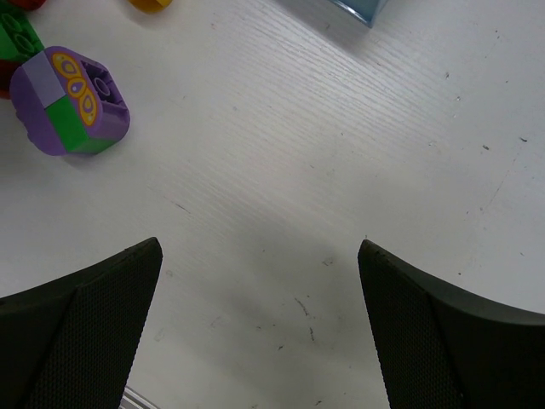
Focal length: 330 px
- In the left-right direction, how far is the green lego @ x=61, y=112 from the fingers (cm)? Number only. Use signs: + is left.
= +13
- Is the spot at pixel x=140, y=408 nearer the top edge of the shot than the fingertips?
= no
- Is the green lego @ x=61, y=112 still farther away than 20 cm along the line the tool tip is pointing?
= no
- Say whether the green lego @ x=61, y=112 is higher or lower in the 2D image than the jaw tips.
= higher
